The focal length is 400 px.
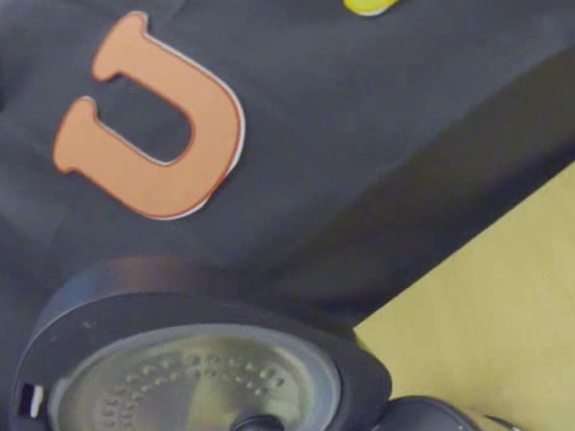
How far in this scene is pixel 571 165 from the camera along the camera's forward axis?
483 mm

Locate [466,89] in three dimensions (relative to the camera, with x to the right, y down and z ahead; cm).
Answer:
(20.4, -18.9, 43.9)

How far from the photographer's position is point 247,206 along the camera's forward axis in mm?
582

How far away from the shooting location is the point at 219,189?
0.574 metres

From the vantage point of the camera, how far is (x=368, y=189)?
0.547 m

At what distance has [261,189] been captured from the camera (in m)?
0.567

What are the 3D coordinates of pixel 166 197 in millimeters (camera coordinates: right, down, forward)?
(-180, -40, 596)

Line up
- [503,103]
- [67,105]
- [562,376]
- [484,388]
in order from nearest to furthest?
[562,376] < [484,388] < [503,103] < [67,105]

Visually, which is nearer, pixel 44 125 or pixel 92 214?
pixel 44 125

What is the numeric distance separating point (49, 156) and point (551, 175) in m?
0.761

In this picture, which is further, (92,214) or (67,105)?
(92,214)

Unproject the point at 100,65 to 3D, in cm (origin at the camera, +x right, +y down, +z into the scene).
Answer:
(-25.6, -26.0, 48.7)

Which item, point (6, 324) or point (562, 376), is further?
point (6, 324)

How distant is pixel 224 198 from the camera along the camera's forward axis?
58.0 centimetres

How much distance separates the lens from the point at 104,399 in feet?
0.582

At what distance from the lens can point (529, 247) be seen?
18.22 inches

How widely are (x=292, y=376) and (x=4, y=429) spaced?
33.84 inches

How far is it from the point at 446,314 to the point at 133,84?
1.834 feet

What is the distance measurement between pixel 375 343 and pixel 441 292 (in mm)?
143

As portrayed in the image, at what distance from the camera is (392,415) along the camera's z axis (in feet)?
0.739

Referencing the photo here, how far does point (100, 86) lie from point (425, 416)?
58.3 cm

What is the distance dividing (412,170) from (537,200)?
189mm

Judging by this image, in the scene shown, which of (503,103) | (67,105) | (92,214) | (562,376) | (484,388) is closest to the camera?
(562,376)
